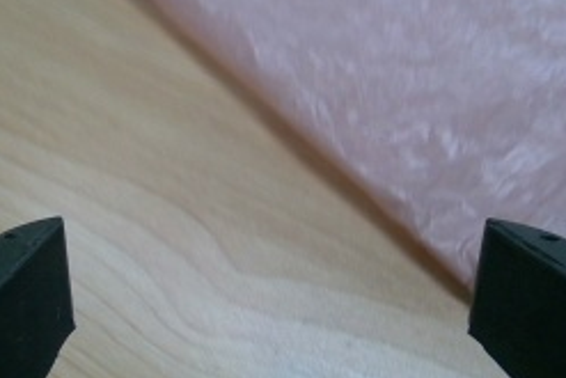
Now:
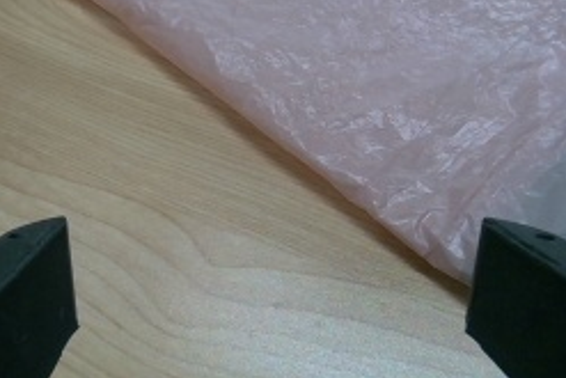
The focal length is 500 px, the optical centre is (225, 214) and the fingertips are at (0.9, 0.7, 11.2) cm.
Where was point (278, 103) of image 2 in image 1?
[320, 106]
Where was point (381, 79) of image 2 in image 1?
[428, 91]
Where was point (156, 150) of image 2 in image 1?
[184, 141]
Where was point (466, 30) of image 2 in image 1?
[517, 49]
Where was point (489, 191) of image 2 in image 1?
[540, 220]
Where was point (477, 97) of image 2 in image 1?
[528, 120]
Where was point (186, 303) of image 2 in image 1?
[209, 310]
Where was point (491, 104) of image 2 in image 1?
[543, 129]
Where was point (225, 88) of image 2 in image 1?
[264, 84]
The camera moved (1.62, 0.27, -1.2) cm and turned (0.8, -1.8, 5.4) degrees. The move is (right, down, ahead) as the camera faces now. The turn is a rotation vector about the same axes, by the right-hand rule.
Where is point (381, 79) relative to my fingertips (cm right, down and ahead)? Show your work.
Same point in image 1: (428, 91)
Lens distortion: small
Without the rotation = (428, 91) rotated by (-0.8, 1.8, -5.4) degrees = (433, 77)
Disparity in x = 433 - 381 = 52 px
Pixels from centre = 433 - 225 = 208 px
Depth = (focal length * move right - pixels from centre * move ahead) / disparity = (500 * 1.62 - 208 * (-1.2)) / 52 = (810 - (-249.6)) / 52 = 1059.6 / 52 = 20.4 cm
Right of the camera = (x - centre x) * depth / focal length = (381 - 225) * 20.4 / 500 = 6.4 cm
Down from the camera = (y - centre y) * depth / focal length = (79 - 214) * 20.4 / 500 = -5.5 cm
From the fingertips = (right, down, depth) - fingertips = (6.4, -5.5, 20.4) - (0.9, 0.7, 11.2) = (5.5, -6.2, 9.2) cm
Between the fingers? no
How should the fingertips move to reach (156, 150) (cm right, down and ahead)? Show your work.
Same point in image 1: (184, 141)
Lens distortion: small
Without the rotation = (184, 141) rotated by (-0.8, 1.8, -5.4) degrees = (193, 152)
Disparity in x = 193 - 156 = 37 px
Pixels from centre = 193 - 225 = -32 px
Depth = (focal length * move right - pixels from centre * move ahead) / disparity = (500 * 1.62 - (-32) * (-1.2)) / 37 = (810 - 38.4) / 37 = 771.6 / 37 = 20.9 cm
Right of the camera = (x - centre x) * depth / focal length = (156 - 225) * 20.9 / 500 = -2.9 cm
Down from the camera = (y - centre y) * depth / focal length = (150 - 214) * 20.9 / 500 = -2.7 cm
From the fingertips = (right, down, depth) - fingertips = (-2.9, -2.7, 20.9) - (0.9, 0.7, 11.2) = (-3.8, -3.4, 9.7) cm
Between the fingers? no
